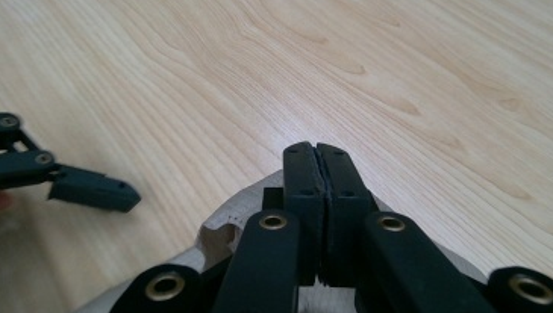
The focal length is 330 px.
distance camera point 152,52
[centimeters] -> 25.6 cm
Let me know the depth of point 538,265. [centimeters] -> 17.3 cm
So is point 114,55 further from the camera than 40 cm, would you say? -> No
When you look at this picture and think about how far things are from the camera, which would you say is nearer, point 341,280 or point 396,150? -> Point 341,280
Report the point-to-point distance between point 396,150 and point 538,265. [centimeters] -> 9.8 cm
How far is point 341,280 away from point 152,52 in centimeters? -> 23.8 cm
